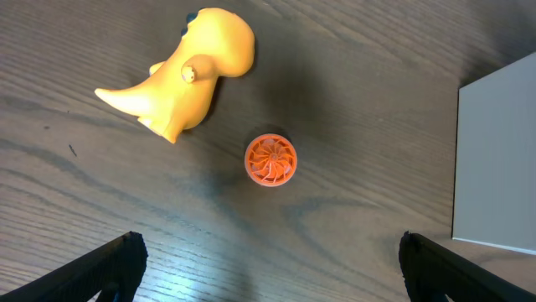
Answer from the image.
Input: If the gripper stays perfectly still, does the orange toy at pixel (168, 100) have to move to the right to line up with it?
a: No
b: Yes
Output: b
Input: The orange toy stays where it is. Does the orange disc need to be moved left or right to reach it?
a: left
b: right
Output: a
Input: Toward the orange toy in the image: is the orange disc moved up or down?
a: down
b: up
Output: b
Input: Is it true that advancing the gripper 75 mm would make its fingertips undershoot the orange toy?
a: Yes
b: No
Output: a
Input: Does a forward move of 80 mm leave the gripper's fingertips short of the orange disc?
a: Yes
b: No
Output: a
